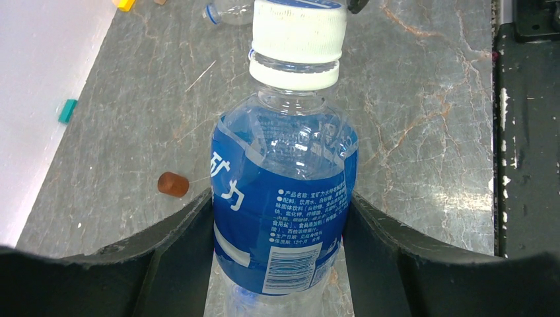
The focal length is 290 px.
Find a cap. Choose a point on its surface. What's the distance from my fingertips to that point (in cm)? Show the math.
Where the fingertips would meet: pixel (280, 195), depth ≈ 14.9 cm
Cap: pixel (298, 26), depth ≈ 7.9 cm
Ahead = object depth − fingertip depth = 7.9 − 14.9 = -7.0 cm
Right of the fingertips ≈ 0.6 cm
Down from the fingertips ≈ -5.6 cm
Distance = √(ahead² + right² + down²) = √((-7.0)² + 0.6² + (-5.6)²) = 9.0 cm
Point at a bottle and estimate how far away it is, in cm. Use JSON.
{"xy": [284, 148], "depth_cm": 9.7}
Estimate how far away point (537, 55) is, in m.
0.277
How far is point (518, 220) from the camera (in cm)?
24.2
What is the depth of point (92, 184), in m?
0.473
